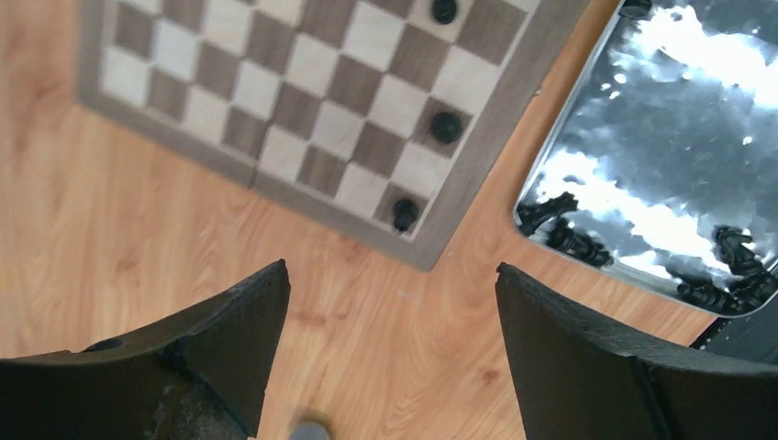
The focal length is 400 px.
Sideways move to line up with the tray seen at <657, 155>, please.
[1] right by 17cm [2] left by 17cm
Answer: 1
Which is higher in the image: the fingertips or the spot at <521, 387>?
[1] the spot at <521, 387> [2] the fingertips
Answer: 2
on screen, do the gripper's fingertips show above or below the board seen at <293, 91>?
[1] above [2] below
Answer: 2
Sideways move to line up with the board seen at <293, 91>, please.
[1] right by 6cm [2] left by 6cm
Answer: 2
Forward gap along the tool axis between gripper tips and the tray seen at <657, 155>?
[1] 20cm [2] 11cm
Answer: 2
